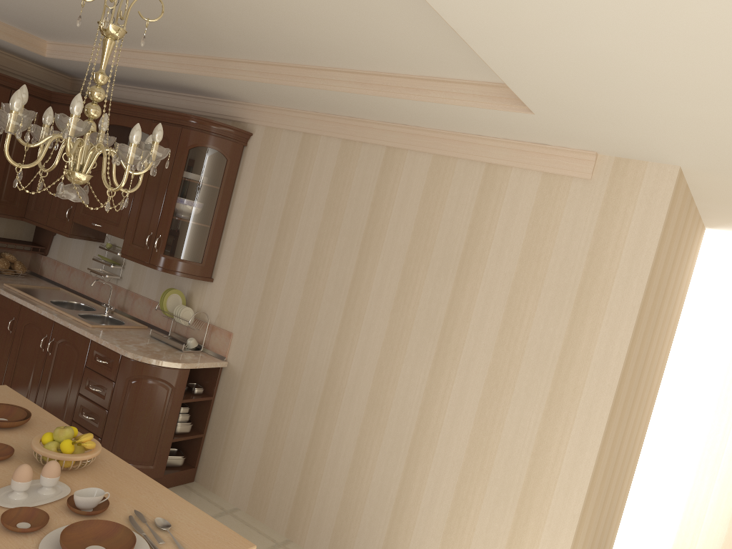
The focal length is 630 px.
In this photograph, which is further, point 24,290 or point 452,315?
point 24,290

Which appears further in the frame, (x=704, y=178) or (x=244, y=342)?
(x=244, y=342)

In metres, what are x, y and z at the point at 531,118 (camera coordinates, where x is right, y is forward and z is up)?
(0.70, 2.68, 0.66)

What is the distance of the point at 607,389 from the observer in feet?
9.53

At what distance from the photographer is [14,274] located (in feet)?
16.5

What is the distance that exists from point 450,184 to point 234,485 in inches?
90.8

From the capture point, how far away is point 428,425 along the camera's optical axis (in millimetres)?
3347

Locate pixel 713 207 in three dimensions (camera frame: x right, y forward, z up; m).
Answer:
(1.97, 3.59, 0.38)

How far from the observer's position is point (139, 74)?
4192 mm

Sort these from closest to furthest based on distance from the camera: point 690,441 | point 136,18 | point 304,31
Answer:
point 304,31, point 136,18, point 690,441

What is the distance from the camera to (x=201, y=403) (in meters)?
4.16

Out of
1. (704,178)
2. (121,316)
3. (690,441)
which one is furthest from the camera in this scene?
(690,441)

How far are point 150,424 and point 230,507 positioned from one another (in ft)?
2.41

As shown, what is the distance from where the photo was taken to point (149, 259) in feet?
13.6

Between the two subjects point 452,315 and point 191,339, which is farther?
point 191,339

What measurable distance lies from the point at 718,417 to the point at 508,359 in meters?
2.69

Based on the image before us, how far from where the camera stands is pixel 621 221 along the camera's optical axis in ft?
9.64

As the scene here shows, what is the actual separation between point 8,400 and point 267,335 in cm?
156

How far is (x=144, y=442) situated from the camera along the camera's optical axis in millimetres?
3763

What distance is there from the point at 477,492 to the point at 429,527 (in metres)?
0.34

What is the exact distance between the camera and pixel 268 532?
3757 mm

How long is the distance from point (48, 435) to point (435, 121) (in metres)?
2.24

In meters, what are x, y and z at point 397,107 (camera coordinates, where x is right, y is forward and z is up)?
(0.15, 3.15, 0.83)
